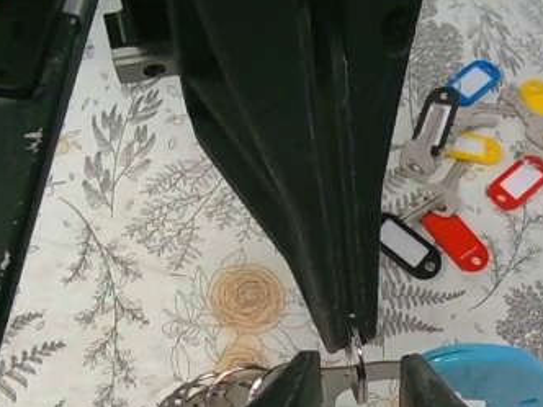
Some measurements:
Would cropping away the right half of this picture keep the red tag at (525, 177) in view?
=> no
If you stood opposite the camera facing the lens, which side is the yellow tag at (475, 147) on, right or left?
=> left
